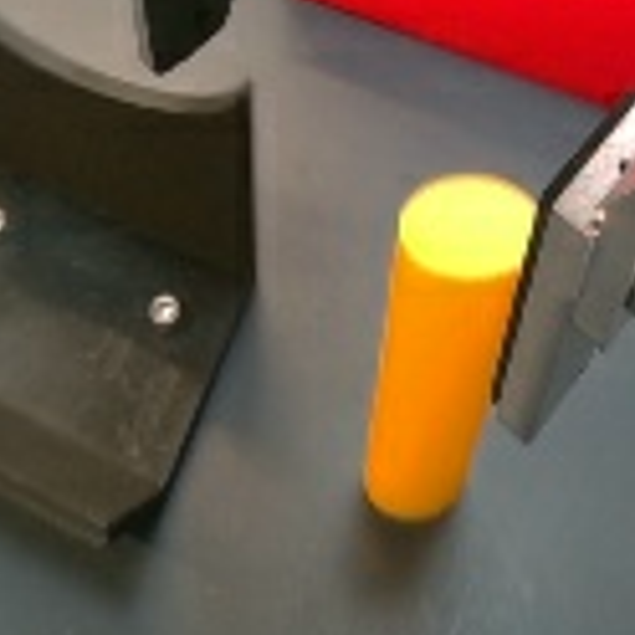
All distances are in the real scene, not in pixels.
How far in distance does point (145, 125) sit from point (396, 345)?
0.364 feet

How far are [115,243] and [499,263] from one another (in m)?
0.167

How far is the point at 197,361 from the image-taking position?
282mm

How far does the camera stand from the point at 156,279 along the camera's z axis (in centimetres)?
29.6

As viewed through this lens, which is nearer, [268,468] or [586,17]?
[268,468]

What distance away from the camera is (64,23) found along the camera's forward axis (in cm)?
36.6

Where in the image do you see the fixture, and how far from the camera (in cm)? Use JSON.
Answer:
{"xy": [48, 289], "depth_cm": 29.2}

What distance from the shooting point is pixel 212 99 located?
0.833ft

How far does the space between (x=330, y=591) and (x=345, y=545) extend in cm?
1.3

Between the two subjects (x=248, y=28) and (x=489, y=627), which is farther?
(x=248, y=28)

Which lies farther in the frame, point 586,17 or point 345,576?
point 586,17

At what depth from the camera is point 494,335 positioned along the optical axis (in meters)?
0.200

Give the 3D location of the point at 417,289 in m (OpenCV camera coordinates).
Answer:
(0.024, -0.005, 0.190)

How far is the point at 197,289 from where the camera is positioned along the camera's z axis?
296 mm

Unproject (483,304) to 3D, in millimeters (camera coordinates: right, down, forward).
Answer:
(39, -2, 189)

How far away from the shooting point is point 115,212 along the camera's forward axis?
30.3 cm

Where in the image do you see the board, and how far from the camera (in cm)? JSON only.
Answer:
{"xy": [483, 2], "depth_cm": 34.6}

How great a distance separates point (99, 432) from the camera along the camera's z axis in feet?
0.877

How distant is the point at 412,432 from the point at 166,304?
103 mm
